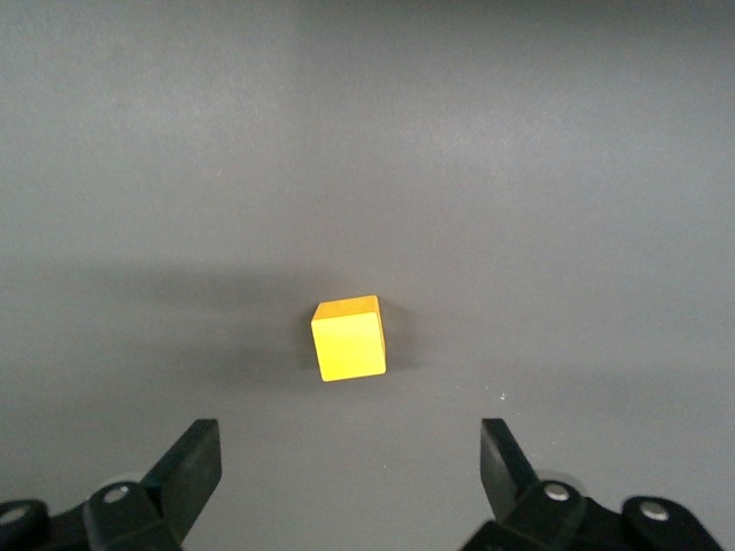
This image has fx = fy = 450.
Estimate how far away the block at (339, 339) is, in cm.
33.4
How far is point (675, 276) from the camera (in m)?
0.373
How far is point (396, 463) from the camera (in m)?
0.412
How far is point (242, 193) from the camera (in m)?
0.359
